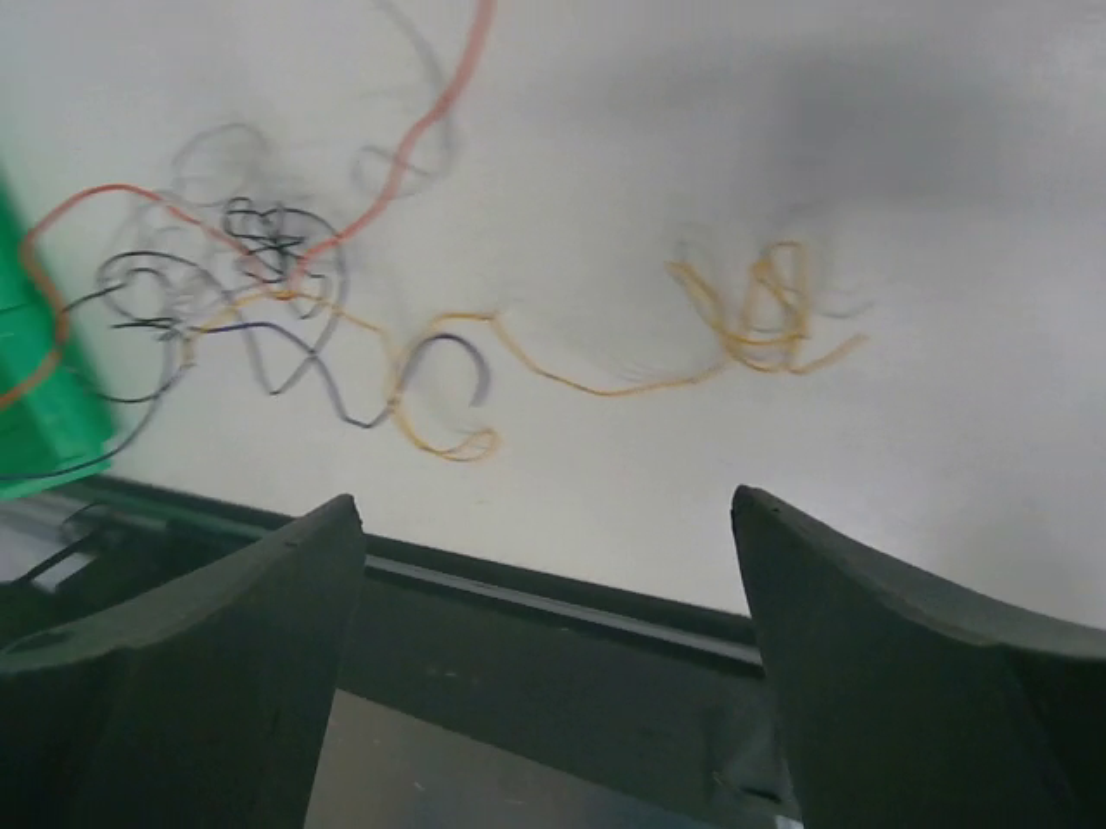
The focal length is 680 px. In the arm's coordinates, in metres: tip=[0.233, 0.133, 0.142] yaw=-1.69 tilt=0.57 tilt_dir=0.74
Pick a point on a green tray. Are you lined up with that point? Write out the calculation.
Green tray: at (59, 427)
Where the gripper would land: (704, 312)
Offset right in the picture ≈ -0.415 m
Offset up in the picture ≈ -0.134 m
Picture right, in the arm's axes = (cos(yaw), sin(yaw)) = (cos(-1.69), sin(-1.69)) = (-0.119, -0.993)
Picture up, in the arm's axes = (-sin(yaw), cos(yaw)) = (0.993, -0.119)
Move = offset right × picture right + offset up × picture up = -0.415 × (-0.119, -0.993) + (-0.134) × (0.993, -0.119) = (-0.084, 0.428) m
Goal = tip + move = (0.233, 0.133) + (-0.084, 0.428) = (0.149, 0.561) m
Distance to move = √((-0.084)² + 0.428²) = 0.436 m
Lined up (within 0.02 m)? 0.436 ≥ 0.02, so no
